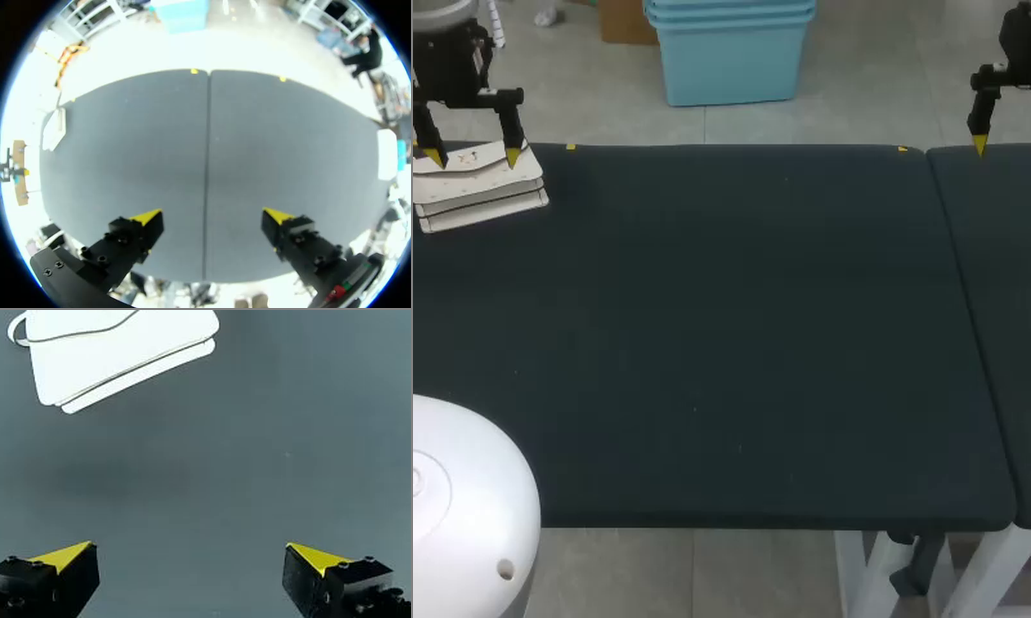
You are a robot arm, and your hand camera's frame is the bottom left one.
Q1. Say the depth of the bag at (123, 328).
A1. Its depth is about 241 mm.

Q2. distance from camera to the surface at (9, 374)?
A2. Approximately 299 mm.

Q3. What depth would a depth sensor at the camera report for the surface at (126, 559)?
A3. That's 325 mm.

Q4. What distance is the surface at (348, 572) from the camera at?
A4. It's 77 mm away.

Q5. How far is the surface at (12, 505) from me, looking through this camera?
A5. Around 311 mm.

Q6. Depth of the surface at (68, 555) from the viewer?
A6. 93 mm or so.

